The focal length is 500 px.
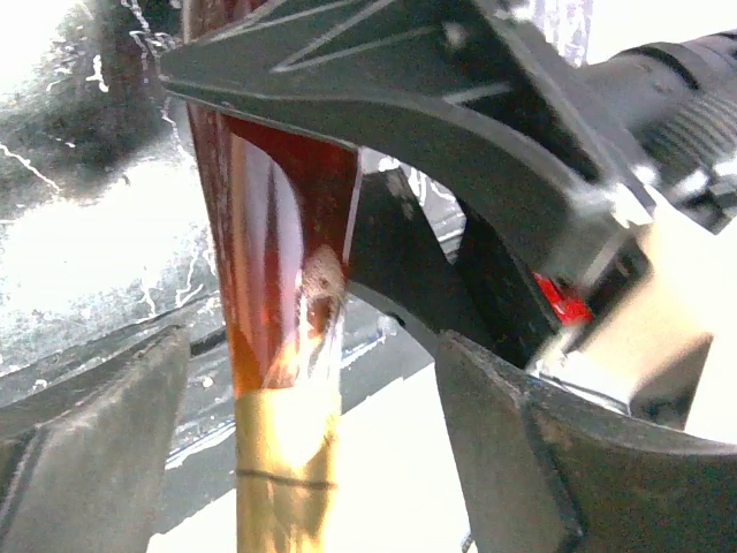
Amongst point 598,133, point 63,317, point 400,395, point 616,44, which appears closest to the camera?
point 598,133

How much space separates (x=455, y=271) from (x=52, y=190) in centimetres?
19.0

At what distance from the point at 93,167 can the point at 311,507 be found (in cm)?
19.8

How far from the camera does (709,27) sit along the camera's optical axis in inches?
23.03

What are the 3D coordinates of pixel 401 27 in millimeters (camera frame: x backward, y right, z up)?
(-131, 8, 65)

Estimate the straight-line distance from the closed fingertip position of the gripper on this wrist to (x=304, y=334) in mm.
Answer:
12

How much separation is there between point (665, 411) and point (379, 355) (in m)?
0.348

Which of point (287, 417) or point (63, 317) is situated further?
point (63, 317)

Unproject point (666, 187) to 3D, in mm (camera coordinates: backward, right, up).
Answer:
(-137, 77, 23)

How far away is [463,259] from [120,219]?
18.2 centimetres

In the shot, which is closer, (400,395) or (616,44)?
(400,395)

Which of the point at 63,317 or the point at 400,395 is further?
the point at 400,395

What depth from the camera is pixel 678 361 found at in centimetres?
12.0

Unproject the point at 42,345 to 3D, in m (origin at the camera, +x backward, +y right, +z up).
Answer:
(-0.235, -0.166, -0.035)

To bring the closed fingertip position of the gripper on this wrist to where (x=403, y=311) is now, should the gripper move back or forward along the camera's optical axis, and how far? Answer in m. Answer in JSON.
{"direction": "forward", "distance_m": 0.021}

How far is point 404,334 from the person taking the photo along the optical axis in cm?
48.3

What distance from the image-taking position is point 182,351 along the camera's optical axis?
0.454ft

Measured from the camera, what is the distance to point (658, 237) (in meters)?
0.115

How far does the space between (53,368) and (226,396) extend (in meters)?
0.121

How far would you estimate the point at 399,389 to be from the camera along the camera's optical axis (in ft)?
1.649

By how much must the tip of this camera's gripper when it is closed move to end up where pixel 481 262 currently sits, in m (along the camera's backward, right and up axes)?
(-0.014, 0.053, 0.024)

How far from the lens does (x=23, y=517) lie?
6.1 centimetres

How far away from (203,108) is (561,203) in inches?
3.86

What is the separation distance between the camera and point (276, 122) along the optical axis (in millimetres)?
125

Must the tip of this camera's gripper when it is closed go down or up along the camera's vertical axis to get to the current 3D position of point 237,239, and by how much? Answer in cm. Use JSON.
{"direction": "up", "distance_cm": 2.9}

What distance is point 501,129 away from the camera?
0.103 m

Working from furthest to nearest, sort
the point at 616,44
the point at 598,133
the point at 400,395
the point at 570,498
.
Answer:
the point at 616,44 > the point at 400,395 > the point at 598,133 > the point at 570,498
